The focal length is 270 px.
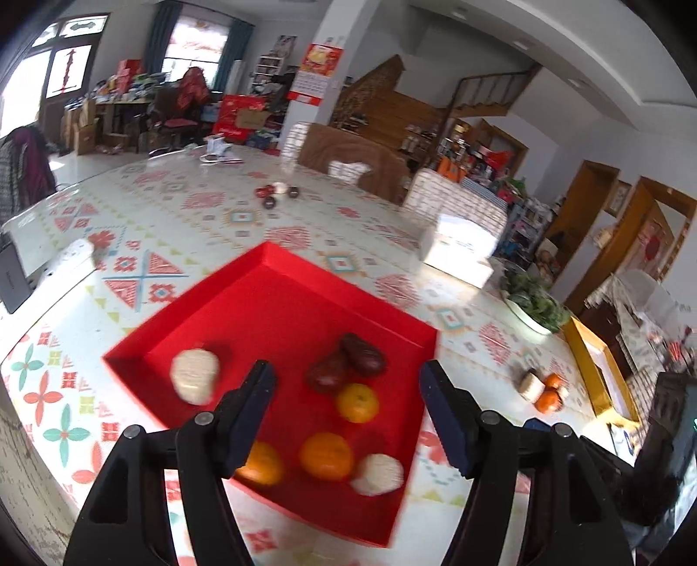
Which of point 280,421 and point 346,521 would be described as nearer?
point 346,521

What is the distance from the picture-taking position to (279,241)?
38.5 centimetres

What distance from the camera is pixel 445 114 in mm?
2793

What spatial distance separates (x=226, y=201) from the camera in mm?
431

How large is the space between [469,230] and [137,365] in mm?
554

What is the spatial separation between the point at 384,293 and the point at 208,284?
235 mm

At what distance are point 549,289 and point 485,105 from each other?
3.336 metres

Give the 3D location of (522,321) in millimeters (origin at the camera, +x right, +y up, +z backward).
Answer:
(373, -59, -484)

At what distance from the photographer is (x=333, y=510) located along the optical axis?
14.5cm

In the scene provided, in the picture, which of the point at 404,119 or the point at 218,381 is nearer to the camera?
the point at 218,381

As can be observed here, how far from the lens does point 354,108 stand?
3.290 meters

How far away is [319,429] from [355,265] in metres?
0.263

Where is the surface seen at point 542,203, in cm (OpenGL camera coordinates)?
(294.0, 135.4, -309.4)

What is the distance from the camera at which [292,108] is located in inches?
84.64

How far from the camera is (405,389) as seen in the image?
256mm

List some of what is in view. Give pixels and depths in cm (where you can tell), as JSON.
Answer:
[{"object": "power strip", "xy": [65, 266]}, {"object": "red tray", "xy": [279, 283], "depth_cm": 31.0}, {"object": "yellow box", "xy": [597, 370]}]

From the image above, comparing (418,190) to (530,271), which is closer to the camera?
(418,190)

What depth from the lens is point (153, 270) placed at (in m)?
0.254
